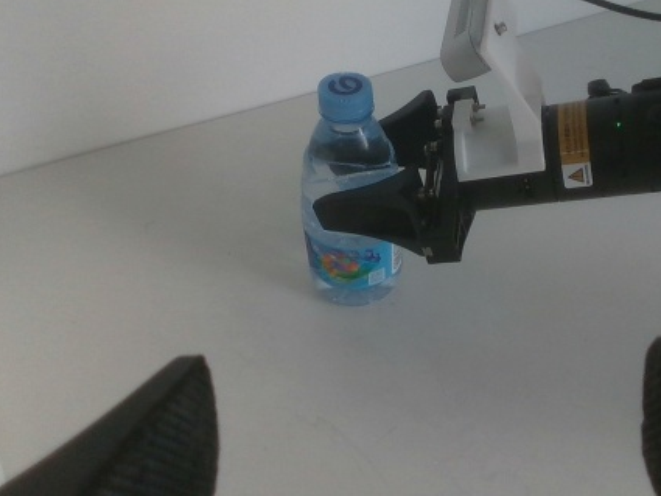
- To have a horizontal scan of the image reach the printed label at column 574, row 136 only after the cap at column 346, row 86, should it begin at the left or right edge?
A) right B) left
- B) left
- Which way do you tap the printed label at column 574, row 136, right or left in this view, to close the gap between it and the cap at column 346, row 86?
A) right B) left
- B) left
